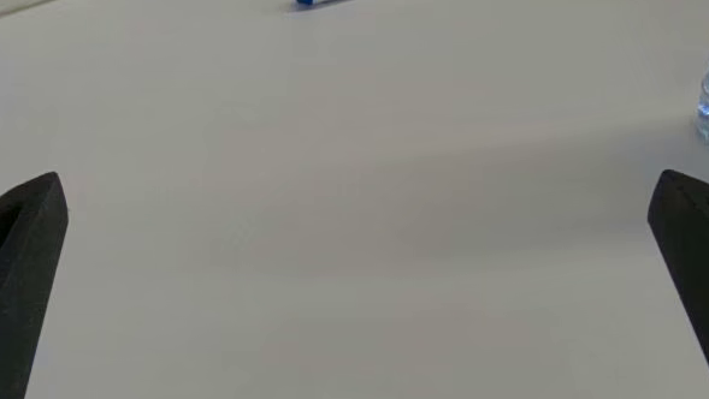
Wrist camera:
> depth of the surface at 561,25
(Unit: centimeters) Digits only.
38.2
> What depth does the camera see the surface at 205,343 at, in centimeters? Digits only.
23.8
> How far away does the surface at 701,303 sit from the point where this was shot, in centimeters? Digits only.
11.0
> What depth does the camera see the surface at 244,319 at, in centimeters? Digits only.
24.4
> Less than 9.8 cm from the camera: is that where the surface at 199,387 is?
no
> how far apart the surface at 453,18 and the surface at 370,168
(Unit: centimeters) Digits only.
13.1
